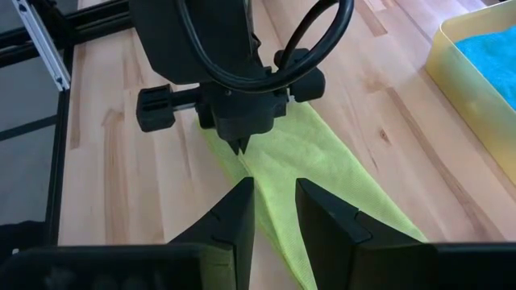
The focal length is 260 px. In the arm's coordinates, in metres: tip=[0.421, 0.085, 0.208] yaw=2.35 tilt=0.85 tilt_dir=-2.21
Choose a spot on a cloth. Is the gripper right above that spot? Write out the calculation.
Cloth: pixel (488, 49)
Where the gripper would land: (298, 245)
Offset right in the image ≈ 0.259 m
Offset up in the image ≈ 0.229 m
Image right, in the arm's axes = (cos(yaw), sin(yaw)) = (cos(2.35), sin(2.35)) = (-0.703, 0.711)
Image up, in the arm's axes = (-sin(yaw), cos(yaw)) = (-0.711, -0.703)
Move = offset right × image right + offset up × image up = 0.259 × (-0.703, 0.711) + 0.229 × (-0.711, -0.703) = (-0.345, 0.023) m
New position = tip + move = (0.421, 0.085) + (-0.345, 0.023) = (0.076, 0.108) m
Distance to move = √((-0.345)² + 0.023²) = 0.346 m
Lined up (within 0.02 m)? 0.346 ≥ 0.02, so no
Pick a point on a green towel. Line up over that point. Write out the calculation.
Green towel: pixel (300, 151)
Where the gripper would land: (298, 245)
Offset right in the image ≈ 0.009 m
Offset up in the image ≈ 0.116 m
Image right, in the arm's axes = (cos(yaw), sin(yaw)) = (cos(2.35), sin(2.35)) = (-0.703, 0.711)
Image up, in the arm's axes = (-sin(yaw), cos(yaw)) = (-0.711, -0.703)
Move = offset right × image right + offset up × image up = 0.009 × (-0.703, 0.711) + 0.116 × (-0.711, -0.703) = (-0.089, -0.075) m
New position = tip + move = (0.421, 0.085) + (-0.089, -0.075) = (0.332, 0.010) m
Distance to move = √((-0.089)² + (-0.075)²) = 0.116 m
Lined up before moving (within 0.02 m)? 0.116 ≥ 0.02, so no
